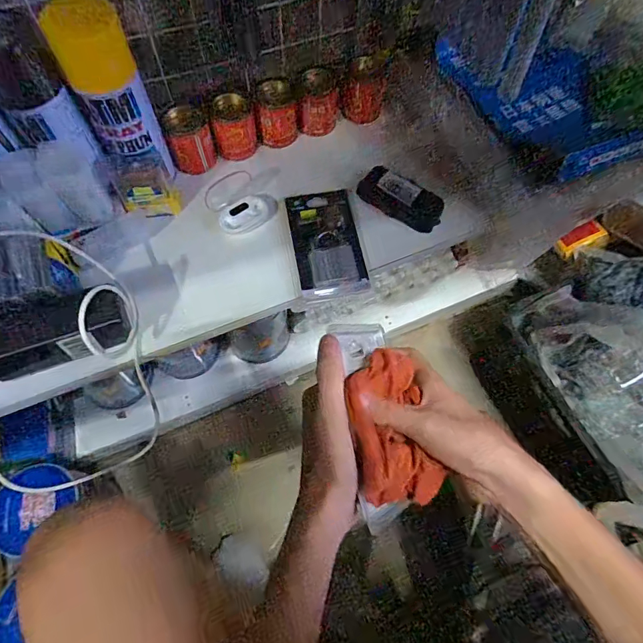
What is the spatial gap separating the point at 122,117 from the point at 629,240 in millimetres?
746

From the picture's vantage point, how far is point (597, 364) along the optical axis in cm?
66.8

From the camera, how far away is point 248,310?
497mm

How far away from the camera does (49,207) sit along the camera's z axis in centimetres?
45.5

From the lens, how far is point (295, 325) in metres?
0.773

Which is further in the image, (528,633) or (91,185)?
(91,185)

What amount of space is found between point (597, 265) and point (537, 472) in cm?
52.9

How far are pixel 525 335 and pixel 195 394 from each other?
0.554m

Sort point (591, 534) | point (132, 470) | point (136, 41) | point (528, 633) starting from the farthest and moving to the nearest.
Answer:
point (132, 470), point (136, 41), point (528, 633), point (591, 534)

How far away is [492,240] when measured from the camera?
30.57 inches

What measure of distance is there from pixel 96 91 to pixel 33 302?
0.716ft

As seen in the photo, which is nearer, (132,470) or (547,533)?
(547,533)

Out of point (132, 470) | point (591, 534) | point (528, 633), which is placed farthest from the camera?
point (132, 470)

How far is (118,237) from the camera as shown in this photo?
0.505 meters

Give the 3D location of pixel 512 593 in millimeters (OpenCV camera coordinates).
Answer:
(166, 235, 377)

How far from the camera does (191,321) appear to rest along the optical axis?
486mm

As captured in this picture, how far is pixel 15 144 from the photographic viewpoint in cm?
41.3

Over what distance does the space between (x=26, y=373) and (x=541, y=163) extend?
759mm

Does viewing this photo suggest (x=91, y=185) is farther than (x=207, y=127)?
No

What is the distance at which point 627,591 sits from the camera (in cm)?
29.5

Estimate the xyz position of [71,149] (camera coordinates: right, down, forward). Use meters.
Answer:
(-0.262, -0.180, 0.442)

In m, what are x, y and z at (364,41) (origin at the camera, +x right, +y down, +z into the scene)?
(0.055, -0.358, 0.539)

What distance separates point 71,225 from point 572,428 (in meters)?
0.712
